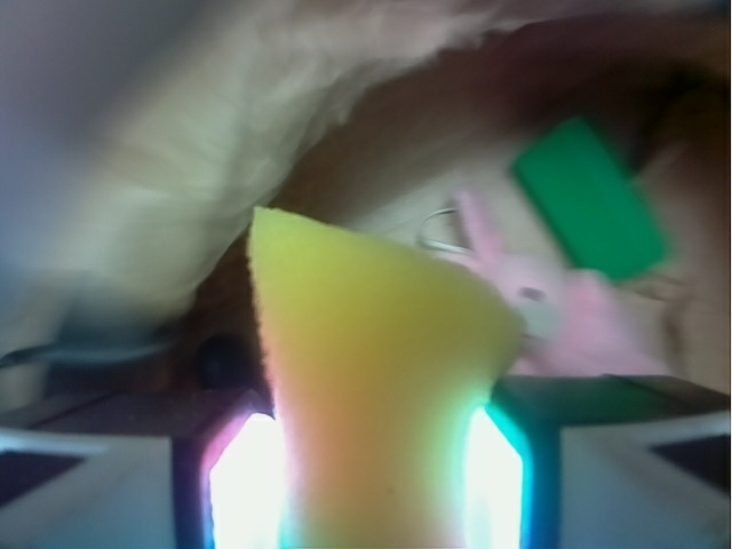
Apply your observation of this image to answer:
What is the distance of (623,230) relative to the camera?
5.61 inches
